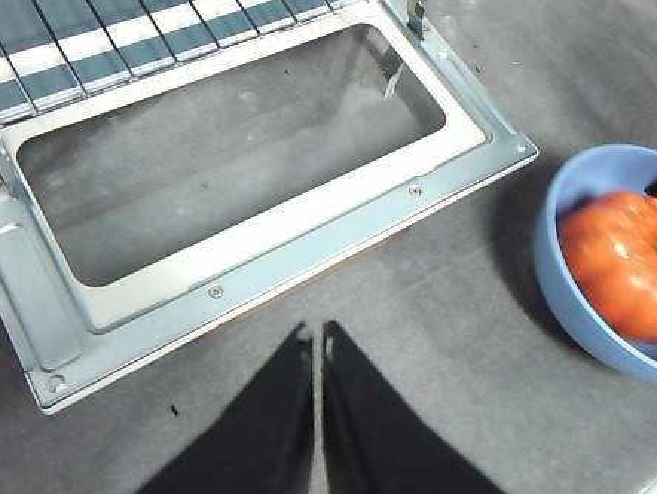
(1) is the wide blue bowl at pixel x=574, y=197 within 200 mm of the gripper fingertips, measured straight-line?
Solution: no
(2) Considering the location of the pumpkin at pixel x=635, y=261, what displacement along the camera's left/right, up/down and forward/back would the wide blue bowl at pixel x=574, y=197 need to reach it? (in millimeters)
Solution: 13 right; 33 down; 50 back
